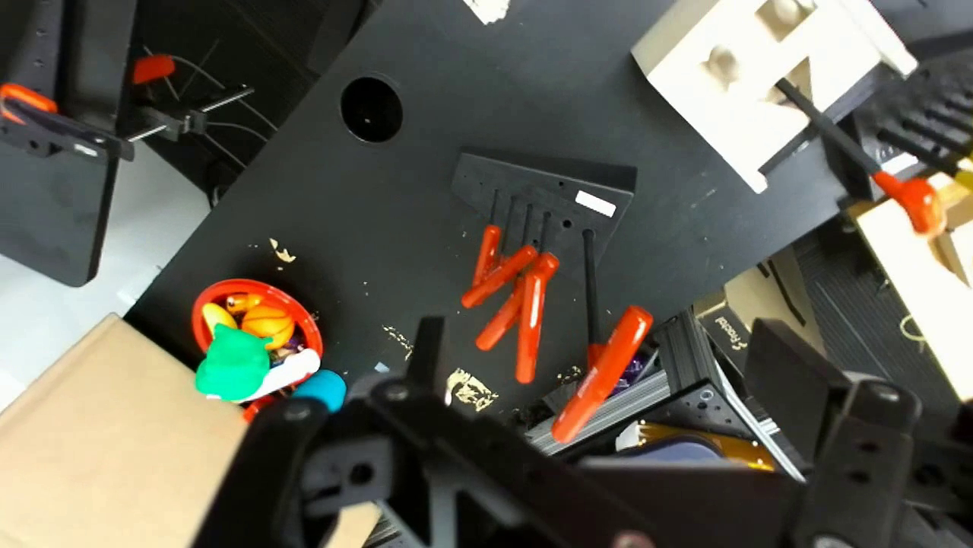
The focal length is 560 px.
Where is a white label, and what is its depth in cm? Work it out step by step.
Pixel: (589, 200)
Opposite edges: (577, 195), (614, 212)
Size in the image = sqrt((614 - 577)^2 + (212 - 195)^2) = 41 px
Real size ≈ 4.5 cm
Distance from the camera = focal length * real size / size in the image = 560 * 4.5 / 41 = 61.5 cm
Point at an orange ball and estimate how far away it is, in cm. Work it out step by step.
Pixel: (268, 322)
Opposite edges: (249, 309), (288, 340)
Size in the image = sqrt((288 - 249)^2 + (340 - 309)^2) = 50 px
Real size ≈ 6.1 cm
Distance from the camera = focal length * real size / size in the image = 560 * 6.1 / 50 = 68.3 cm
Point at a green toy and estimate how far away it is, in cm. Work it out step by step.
Pixel: (234, 367)
Opposite edges: (224, 399), (244, 332)
Size in the image = sqrt((244 - 224)^2 + (399 - 332)^2) = 70 px
Real size ≈ 8.9 cm
Distance from the camera = focal length * real size / size in the image = 560 * 8.9 / 70 = 71.2 cm
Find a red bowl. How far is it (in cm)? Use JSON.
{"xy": [224, 288], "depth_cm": 71.9}
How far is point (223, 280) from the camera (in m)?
0.716
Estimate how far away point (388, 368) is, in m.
0.813
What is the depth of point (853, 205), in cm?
61.1
